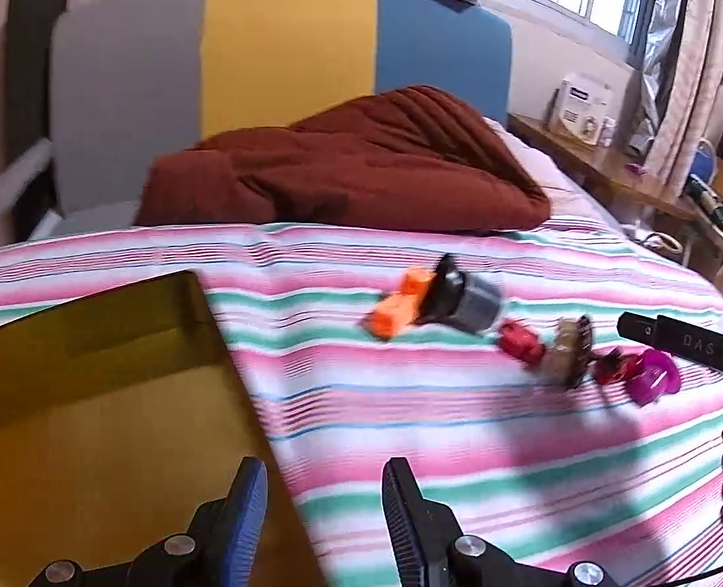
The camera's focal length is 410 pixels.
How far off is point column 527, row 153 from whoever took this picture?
763 mm
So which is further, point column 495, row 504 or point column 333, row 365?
Point column 333, row 365
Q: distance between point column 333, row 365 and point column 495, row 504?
147 mm
